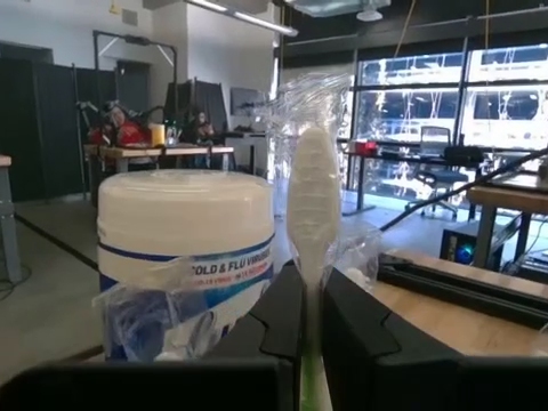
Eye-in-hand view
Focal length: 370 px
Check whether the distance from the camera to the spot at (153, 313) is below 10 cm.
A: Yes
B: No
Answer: B
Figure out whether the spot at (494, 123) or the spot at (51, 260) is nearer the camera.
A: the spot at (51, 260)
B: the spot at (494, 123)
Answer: A
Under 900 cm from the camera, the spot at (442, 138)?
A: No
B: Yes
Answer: B
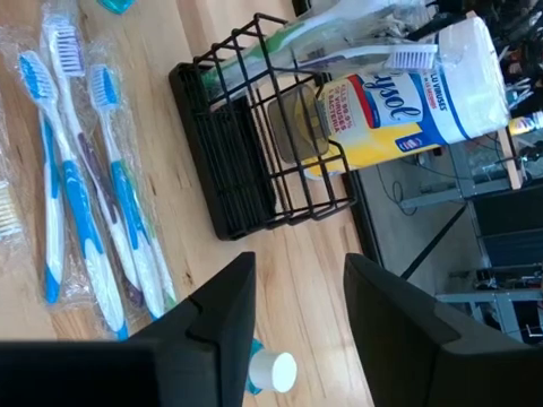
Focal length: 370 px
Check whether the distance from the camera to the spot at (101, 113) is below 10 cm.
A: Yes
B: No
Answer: B
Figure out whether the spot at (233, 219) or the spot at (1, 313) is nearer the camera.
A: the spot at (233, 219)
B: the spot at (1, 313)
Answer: B
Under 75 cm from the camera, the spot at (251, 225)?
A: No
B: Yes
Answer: B
